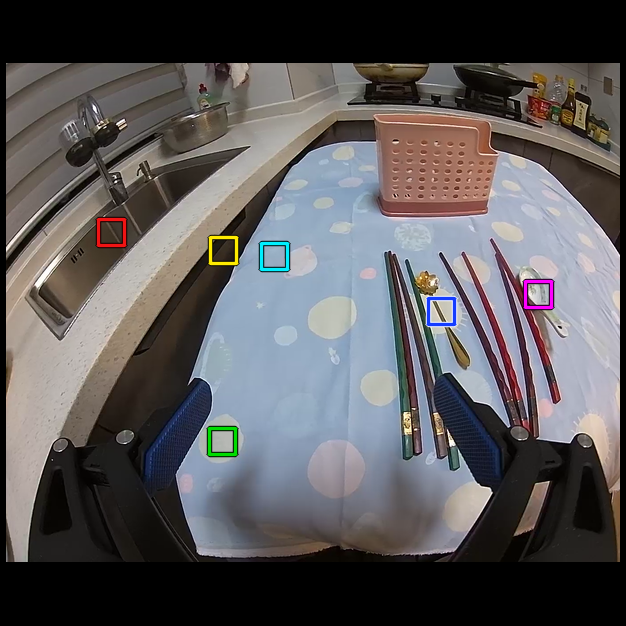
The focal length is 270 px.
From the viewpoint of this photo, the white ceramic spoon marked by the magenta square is 24.7 centimeters away.
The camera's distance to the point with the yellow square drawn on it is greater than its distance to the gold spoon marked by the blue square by 14.4 centimeters.
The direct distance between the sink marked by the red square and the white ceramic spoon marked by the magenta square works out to 94.7 centimeters.
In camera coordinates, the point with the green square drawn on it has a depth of 22.0 centimeters.
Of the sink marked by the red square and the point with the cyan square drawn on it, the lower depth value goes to the point with the cyan square drawn on it.
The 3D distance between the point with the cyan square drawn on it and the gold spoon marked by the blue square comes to 22.8 centimeters.
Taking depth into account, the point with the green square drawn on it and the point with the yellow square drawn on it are 29.3 centimeters apart.
